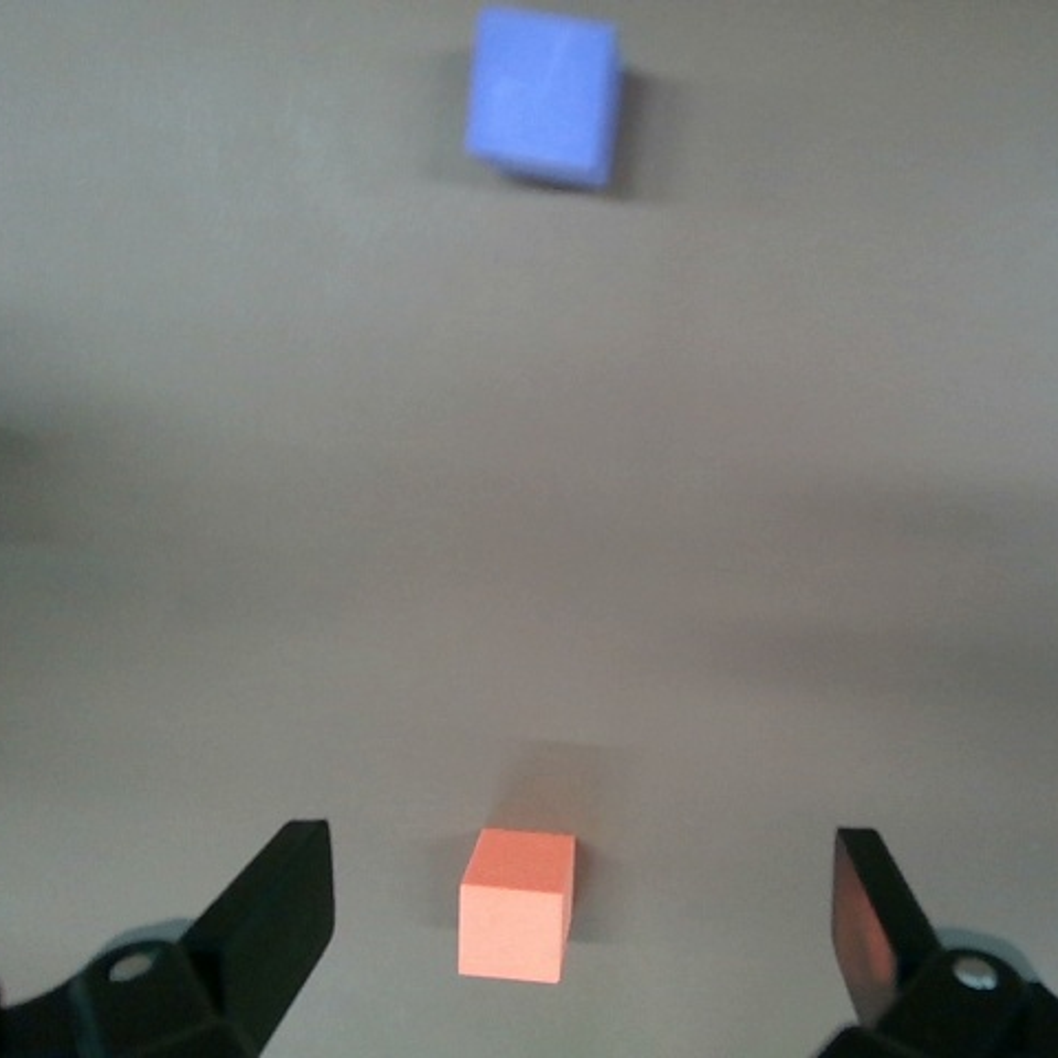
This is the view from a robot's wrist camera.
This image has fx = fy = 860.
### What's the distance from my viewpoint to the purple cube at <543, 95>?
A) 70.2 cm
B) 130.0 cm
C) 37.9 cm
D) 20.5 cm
C

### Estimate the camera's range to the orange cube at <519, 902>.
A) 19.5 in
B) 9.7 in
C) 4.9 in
A

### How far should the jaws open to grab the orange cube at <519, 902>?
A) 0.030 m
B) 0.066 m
B

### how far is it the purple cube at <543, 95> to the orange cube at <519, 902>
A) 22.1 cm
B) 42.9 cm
B

